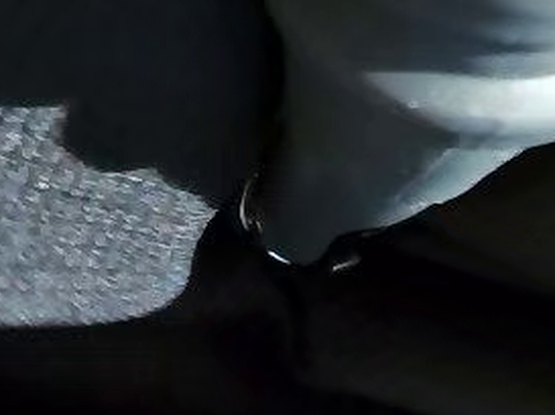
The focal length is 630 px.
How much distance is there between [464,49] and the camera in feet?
0.229

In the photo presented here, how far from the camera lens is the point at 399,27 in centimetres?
6.9

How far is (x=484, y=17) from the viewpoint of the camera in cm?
6.6

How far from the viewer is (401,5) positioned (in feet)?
0.220
